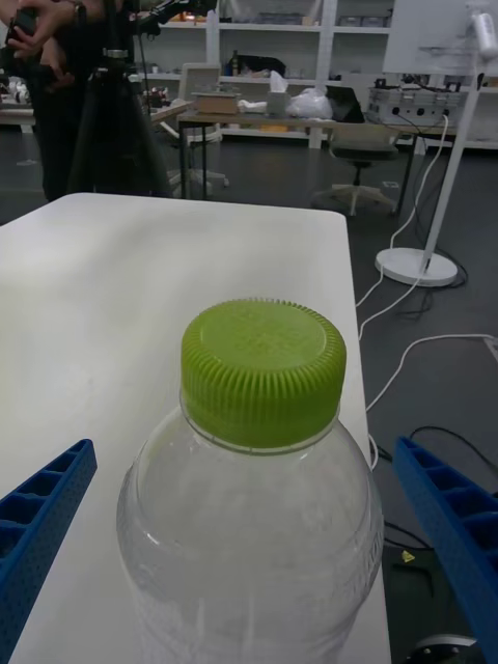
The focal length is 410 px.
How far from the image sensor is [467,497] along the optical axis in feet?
0.44

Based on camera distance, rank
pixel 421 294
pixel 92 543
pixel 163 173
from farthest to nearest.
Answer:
pixel 421 294
pixel 163 173
pixel 92 543

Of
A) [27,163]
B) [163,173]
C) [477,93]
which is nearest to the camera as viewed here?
[163,173]

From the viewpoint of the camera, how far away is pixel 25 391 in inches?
14.19

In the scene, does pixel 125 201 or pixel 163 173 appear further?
pixel 163 173

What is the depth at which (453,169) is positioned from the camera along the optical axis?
75.18 inches

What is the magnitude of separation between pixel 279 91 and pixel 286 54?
3.57 meters

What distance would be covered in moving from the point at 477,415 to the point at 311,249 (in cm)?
107.6

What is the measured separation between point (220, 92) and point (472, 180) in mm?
3123

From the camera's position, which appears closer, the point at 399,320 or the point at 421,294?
the point at 399,320

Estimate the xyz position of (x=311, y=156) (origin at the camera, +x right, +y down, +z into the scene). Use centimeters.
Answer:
(86.0, -236.7, 540.9)

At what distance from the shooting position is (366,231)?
292.0cm

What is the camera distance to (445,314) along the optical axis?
195.0 cm

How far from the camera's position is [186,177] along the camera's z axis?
2.73 metres

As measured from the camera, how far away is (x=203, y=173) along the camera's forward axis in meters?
3.29

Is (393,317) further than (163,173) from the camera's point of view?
Yes

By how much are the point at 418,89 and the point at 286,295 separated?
7.448 feet

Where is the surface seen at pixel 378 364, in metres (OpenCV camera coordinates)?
(0.521, 0.122, 1.620)

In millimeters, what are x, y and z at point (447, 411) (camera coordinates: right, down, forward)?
(692, 267, 1400)

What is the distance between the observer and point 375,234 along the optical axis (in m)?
2.88

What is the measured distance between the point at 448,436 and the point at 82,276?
122.0 cm

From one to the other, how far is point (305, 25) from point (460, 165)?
2.56 meters

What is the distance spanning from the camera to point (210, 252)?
2.093ft
